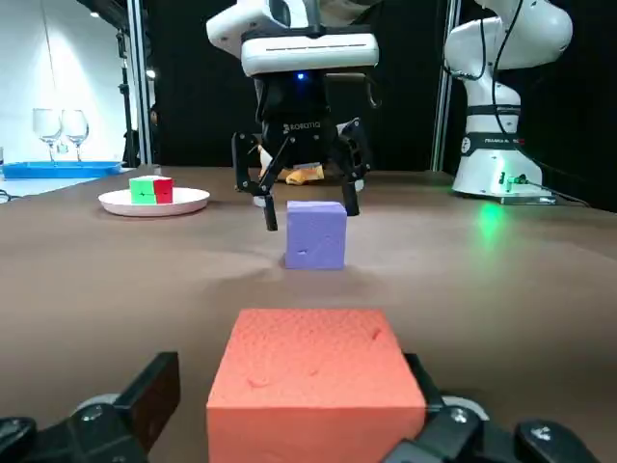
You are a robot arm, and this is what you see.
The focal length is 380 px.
Q: is the purple block near (315, 222) down or up from the orange foam square block near (315, 386) in the frame
A: Up
Q: Given a maximum jaw aperture of 3 cm, is the purple block near (315, 222) too wide to be grasped between the jaws? Reply YES or NO.
A: YES
Q: Camera-relative depth: does the orange foam square block near (315, 386) move closer or farther to get to the purple block near (315, 222)?
A: Farther
